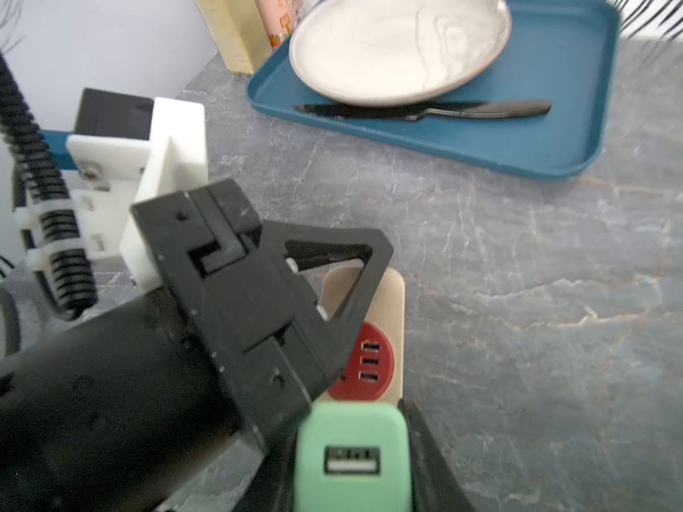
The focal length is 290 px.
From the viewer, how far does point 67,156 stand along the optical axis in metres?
0.112

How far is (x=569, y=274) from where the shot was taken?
166mm

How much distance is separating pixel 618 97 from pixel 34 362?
1.180ft

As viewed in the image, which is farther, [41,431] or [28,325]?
[28,325]

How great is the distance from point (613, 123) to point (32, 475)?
338 millimetres

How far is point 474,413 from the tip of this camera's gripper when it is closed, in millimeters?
84

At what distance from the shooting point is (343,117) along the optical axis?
25.5cm

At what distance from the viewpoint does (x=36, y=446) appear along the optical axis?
2.55 inches

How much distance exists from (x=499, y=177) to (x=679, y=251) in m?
0.107

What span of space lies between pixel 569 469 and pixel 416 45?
1.047 feet

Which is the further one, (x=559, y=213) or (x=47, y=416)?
(x=559, y=213)

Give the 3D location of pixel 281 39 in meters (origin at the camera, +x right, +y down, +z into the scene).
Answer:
(-0.069, -0.233, 0.333)

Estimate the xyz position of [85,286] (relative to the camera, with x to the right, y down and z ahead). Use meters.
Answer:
(-0.080, 0.009, 0.092)

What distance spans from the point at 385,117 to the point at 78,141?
20.4cm

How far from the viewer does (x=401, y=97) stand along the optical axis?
8.83 inches

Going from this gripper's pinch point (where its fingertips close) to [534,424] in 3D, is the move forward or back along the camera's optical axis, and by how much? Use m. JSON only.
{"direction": "forward", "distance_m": 0.042}

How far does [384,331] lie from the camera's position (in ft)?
0.466

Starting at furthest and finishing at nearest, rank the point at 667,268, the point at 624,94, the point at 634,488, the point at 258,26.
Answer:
the point at 258,26 > the point at 624,94 > the point at 667,268 > the point at 634,488

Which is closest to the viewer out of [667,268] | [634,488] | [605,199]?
[634,488]

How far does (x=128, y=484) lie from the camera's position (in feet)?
0.238

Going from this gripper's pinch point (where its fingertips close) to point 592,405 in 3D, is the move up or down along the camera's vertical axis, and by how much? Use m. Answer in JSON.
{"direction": "down", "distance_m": 0.018}

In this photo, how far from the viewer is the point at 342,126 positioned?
0.790 ft

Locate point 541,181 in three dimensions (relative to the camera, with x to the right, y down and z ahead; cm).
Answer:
(14.2, -5.0, 19.8)

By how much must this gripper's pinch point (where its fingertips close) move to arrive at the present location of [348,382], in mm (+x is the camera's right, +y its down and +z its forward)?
(-1, 4, 38)

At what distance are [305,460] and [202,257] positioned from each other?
55 mm

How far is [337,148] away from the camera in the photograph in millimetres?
249

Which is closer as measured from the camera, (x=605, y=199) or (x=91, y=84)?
(x=605, y=199)
